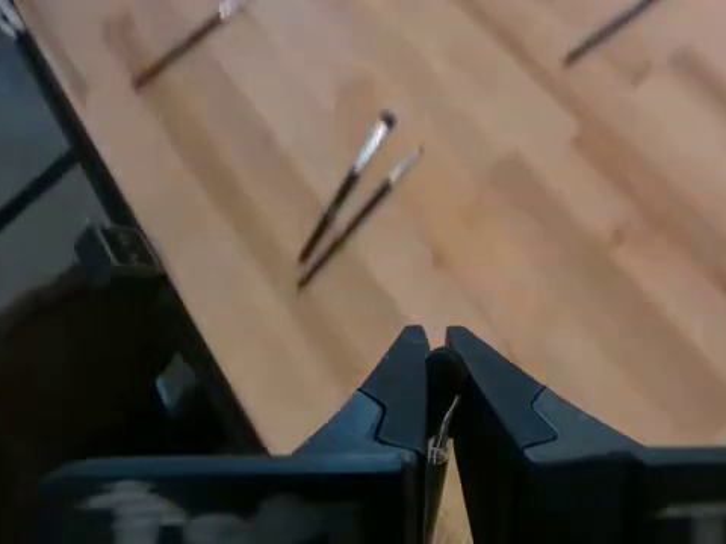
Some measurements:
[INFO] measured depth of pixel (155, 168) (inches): 17.4
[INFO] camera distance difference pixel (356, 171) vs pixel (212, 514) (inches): 13.5
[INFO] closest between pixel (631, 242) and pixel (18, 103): pixel (631, 242)
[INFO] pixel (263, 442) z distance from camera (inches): 14.5
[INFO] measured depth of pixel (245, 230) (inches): 15.8
